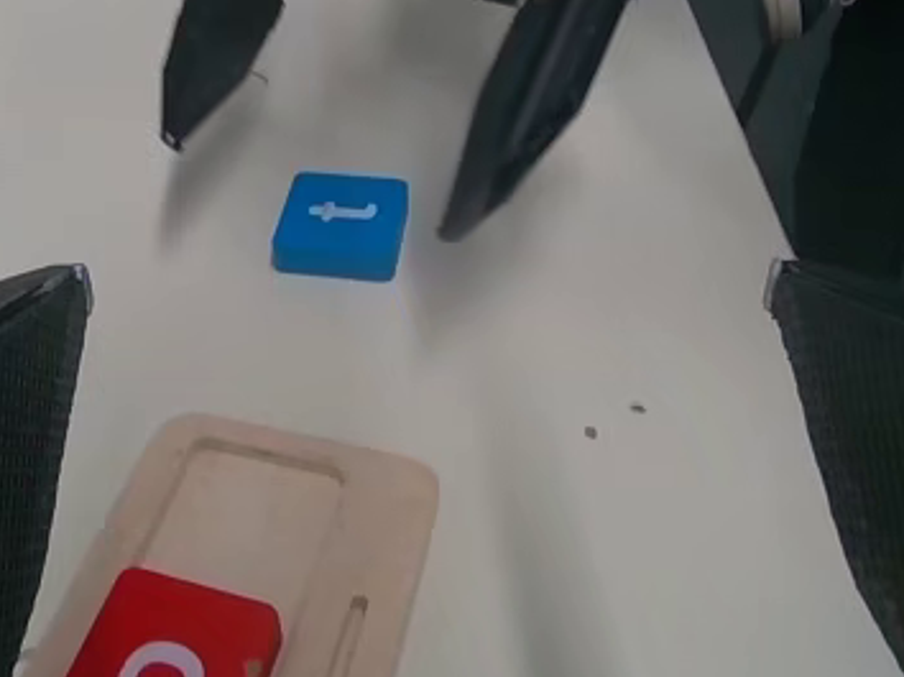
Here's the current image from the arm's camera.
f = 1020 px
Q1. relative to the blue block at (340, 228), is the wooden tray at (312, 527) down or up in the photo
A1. down

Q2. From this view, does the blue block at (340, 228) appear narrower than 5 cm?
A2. yes

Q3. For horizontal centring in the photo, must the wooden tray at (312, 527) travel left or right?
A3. right

